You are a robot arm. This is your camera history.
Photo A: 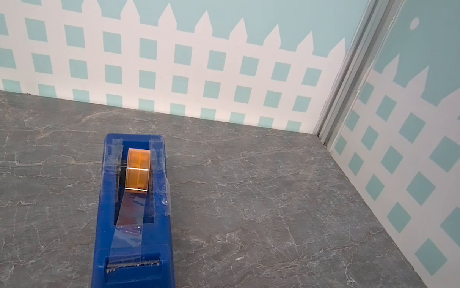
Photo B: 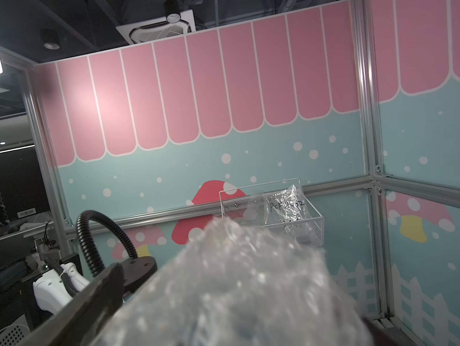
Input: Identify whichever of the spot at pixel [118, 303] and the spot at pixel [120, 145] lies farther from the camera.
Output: the spot at pixel [120, 145]
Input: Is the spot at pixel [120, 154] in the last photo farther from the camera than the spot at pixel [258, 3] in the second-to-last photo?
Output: yes
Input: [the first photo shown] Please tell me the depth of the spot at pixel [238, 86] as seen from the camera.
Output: 50.0 centimeters
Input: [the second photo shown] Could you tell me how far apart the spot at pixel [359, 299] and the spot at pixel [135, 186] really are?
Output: 84.7 centimeters
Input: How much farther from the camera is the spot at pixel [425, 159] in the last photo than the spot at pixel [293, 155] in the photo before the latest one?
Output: 9.2 centimeters
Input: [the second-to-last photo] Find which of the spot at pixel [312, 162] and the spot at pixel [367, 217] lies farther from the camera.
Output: the spot at pixel [312, 162]
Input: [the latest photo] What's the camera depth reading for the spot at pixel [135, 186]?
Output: 61.4 centimeters
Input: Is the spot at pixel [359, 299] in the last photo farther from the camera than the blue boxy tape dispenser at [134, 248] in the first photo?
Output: yes
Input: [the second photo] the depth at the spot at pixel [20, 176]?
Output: 61.3 centimeters
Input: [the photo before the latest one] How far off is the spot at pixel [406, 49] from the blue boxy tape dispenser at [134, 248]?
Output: 44.9 centimeters
